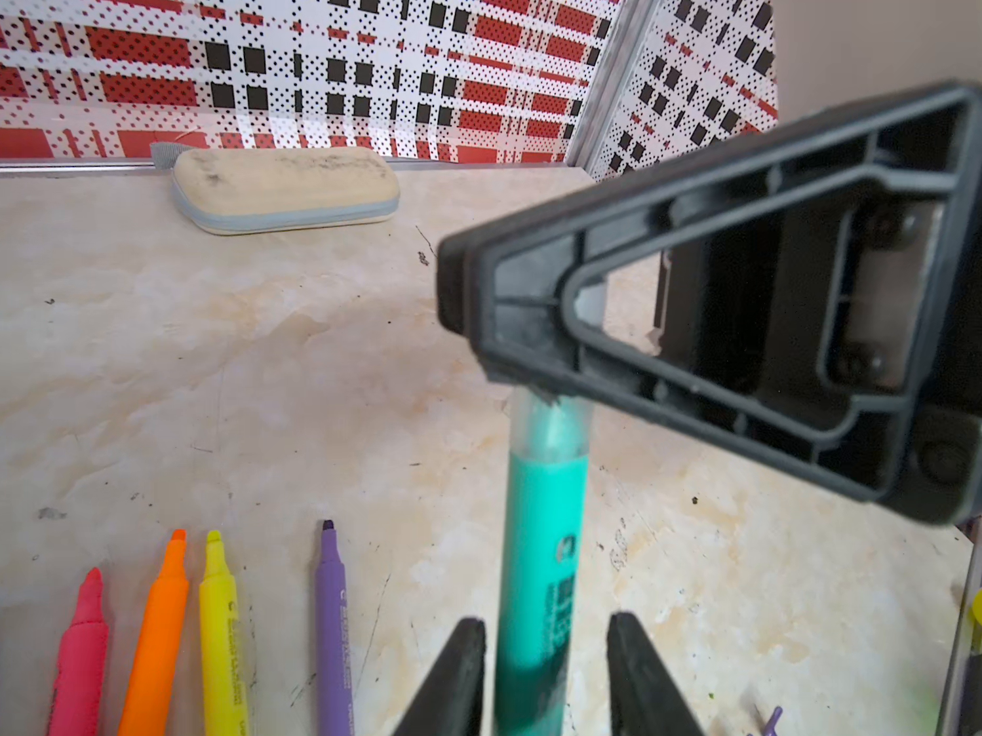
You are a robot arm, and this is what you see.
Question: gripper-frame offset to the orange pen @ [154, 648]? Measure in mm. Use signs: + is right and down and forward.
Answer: (-176, +99, +66)

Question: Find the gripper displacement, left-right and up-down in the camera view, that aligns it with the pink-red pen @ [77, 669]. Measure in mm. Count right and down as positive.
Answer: (-197, +94)

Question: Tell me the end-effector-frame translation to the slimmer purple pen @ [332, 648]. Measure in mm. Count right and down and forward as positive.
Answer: (-106, +122, +81)

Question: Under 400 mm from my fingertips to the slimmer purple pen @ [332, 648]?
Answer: Yes

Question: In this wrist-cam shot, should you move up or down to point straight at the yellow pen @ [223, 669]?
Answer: down

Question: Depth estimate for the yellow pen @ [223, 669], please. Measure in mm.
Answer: 203

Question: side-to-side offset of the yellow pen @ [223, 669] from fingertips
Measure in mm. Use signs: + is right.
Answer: -147

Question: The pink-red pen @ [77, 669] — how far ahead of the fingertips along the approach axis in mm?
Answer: 54

